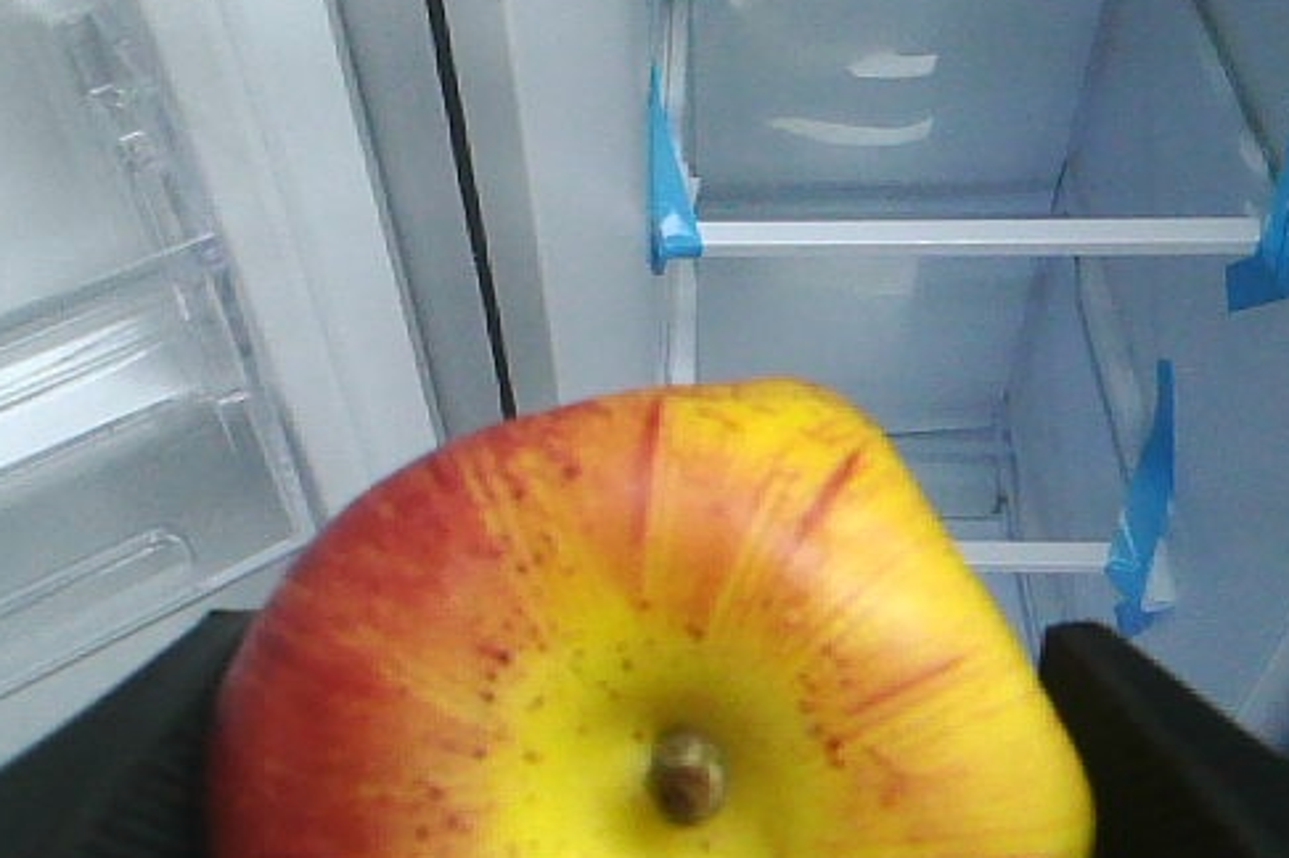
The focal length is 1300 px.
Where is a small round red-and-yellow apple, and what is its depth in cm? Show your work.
Position in the image: (655, 692)
Edges: (221, 721), (1057, 721)
Size in the image = 1057 - 221 = 836 px
True size ≈ 6.0 cm
Depth = focal length * true size / size in the image = 1300 * 6.0 / 836 = 9.3 cm
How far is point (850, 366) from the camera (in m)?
1.126
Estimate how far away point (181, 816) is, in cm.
9.2
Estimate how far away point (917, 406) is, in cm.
115.6
